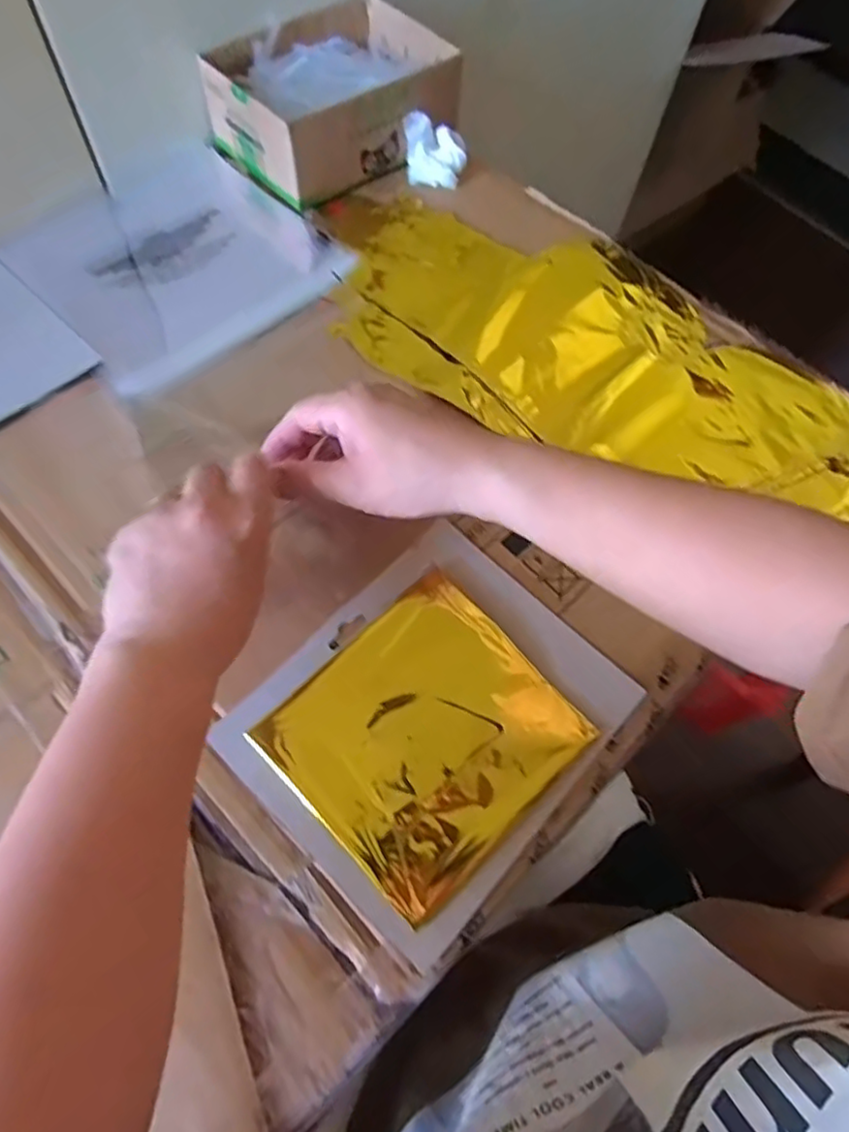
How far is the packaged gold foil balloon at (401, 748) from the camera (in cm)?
35.3
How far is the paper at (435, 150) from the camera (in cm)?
55.3
